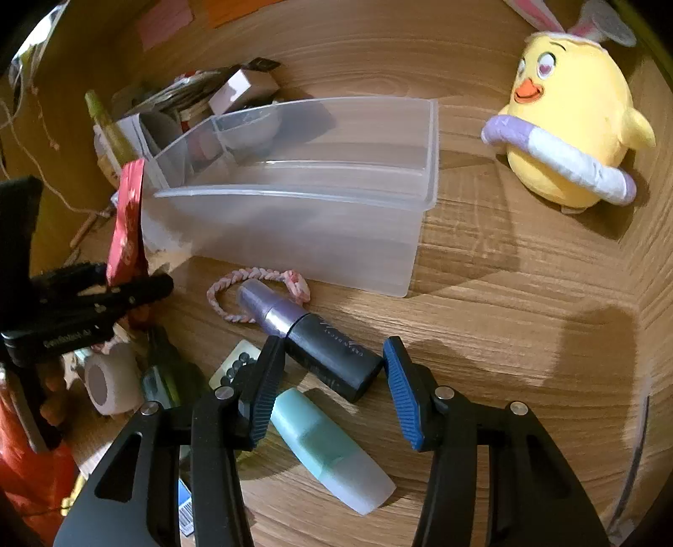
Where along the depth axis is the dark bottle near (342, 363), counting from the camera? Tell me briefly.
The dark bottle near (342, 363) sits 10.8 cm from the camera.

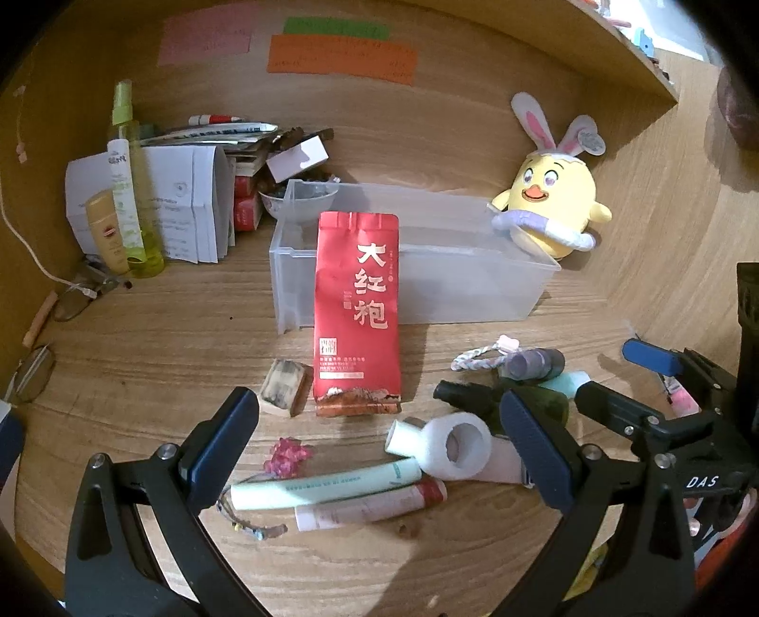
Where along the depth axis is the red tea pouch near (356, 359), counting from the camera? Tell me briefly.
The red tea pouch near (356, 359) sits 17.6 cm from the camera.

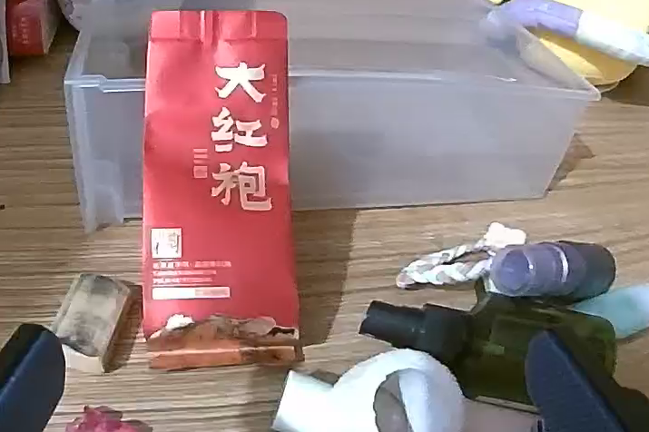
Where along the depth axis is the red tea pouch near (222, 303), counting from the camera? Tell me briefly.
The red tea pouch near (222, 303) sits 18.6 cm from the camera.

